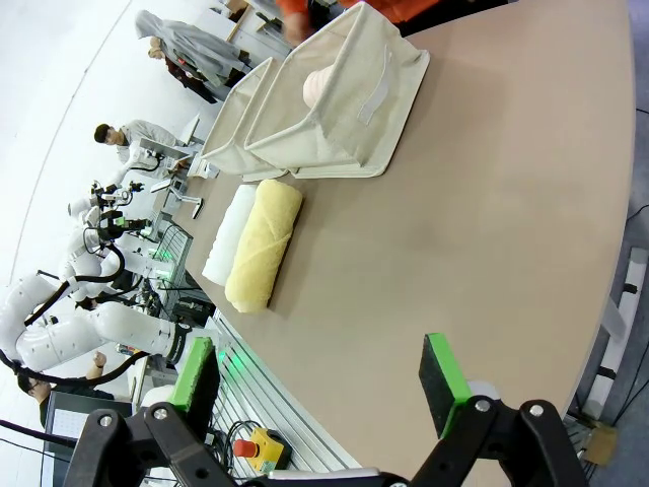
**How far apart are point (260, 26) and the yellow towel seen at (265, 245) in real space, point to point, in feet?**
11.6

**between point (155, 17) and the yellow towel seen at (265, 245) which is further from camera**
point (155, 17)

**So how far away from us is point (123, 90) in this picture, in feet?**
11.7

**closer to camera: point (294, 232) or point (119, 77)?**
point (294, 232)

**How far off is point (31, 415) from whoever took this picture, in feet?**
8.8

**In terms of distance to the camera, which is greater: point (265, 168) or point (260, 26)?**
point (260, 26)

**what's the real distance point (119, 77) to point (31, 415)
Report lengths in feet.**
12.8

